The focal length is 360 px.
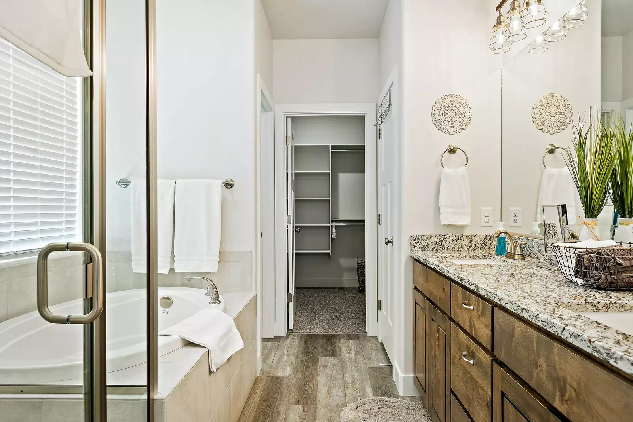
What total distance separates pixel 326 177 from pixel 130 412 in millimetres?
4369

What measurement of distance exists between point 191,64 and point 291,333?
2.41m

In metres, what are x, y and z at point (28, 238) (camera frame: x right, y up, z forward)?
(-0.52, -0.05, 0.65)

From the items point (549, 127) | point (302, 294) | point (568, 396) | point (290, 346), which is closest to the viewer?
point (568, 396)

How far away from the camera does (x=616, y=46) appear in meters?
1.38

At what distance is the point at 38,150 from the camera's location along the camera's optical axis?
676 mm

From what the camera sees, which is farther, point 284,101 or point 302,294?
point 302,294

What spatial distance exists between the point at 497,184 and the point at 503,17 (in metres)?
0.96

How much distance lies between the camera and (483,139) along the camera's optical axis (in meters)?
2.29

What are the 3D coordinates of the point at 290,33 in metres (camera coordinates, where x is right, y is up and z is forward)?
(-0.23, 1.57, 3.19)

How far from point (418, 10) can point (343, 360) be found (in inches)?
97.9

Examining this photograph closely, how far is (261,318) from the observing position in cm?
299

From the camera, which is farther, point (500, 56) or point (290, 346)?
point (290, 346)

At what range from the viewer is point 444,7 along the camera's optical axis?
225 cm

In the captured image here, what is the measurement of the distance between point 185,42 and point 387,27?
1.51 m

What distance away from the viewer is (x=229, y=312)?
6.63ft

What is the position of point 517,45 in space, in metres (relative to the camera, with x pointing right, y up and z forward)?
(1.21, 1.00, 2.17)

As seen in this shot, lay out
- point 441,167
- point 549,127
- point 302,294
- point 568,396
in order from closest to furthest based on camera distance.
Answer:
point 568,396 → point 549,127 → point 441,167 → point 302,294

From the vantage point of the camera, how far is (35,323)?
2.22ft

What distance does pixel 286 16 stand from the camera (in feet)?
9.53

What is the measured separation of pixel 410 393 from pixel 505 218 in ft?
4.05

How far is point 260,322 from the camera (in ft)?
8.76

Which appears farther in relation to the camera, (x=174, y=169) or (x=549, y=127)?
(x=174, y=169)
